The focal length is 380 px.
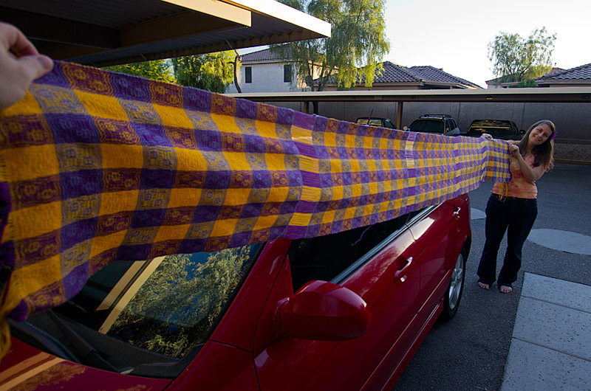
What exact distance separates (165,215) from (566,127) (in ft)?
76.5

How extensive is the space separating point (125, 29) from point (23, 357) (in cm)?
482

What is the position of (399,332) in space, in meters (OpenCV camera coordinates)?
(0.63, 0.83, 2.29)

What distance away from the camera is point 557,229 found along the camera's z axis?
6.62m

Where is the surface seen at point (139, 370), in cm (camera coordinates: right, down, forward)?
(-49, 55, 118)

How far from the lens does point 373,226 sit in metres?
2.30

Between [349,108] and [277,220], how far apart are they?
25.1 metres

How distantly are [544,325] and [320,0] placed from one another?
97.7 ft

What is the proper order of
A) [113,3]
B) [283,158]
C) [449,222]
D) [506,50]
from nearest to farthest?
[283,158]
[449,222]
[113,3]
[506,50]

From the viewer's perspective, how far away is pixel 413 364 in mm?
2990

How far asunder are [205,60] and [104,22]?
26.5 m

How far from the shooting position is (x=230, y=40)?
5566mm

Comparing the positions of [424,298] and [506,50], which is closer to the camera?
[424,298]

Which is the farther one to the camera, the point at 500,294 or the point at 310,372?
the point at 500,294

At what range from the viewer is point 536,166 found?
381cm

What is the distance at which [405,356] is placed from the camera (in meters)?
2.50

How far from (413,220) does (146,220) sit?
2.14 m

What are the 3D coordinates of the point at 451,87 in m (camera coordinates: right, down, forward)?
(13.69, -9.53, 33.12)

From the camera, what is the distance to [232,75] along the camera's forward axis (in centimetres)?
3095

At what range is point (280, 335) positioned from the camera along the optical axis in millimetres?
1398

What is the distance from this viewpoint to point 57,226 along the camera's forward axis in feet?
2.63

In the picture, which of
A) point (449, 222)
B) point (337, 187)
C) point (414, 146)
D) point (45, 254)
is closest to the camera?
point (45, 254)
